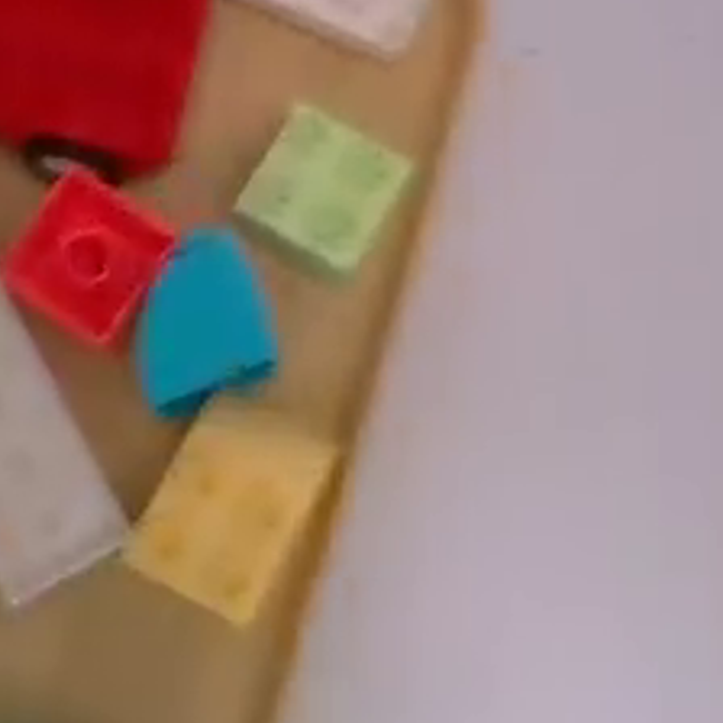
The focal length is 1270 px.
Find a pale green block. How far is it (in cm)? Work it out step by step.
Location: (327, 185)
Edges: (266, 156), (383, 226)
Span in the image = √((383 − 266)² + (226 − 156)²) = 136 px
True span ≈ 3.2 cm
Distance = focal length × true span / span in the image = 1270 × 3.2 / 136 = 29.9 cm
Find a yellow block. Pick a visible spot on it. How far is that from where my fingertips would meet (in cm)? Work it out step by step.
Where the fingertips would meet: at (227, 686), depth ≈ 9.5 cm
Yellow block: at (227, 521), depth ≈ 28.1 cm
Ahead = object depth − fingertip depth = 28.1 − 9.5 = 18.6 cm
Right of the fingertips ≈ 0.1 cm
Down from the fingertips ≈ 3.1 cm
Total distance = √(ahead² + right² + down²) = √(18.6² + 0.1² + 3.1²) = 18.9 cm
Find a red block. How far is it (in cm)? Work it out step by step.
Location: (82, 266)
Edges: (49, 317), (126, 201)
Span in the image = √((126 − 49)² + (317 − 201)²) = 139 px
True span ≈ 3.2 cm
Distance = focal length × true span / span in the image = 1270 × 3.2 / 139 = 29.2 cm
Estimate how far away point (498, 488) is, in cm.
30.4
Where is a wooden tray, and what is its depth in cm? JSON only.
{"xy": [111, 676], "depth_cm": 29.1}
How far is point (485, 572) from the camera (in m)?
0.30
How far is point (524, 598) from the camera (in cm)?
29.7
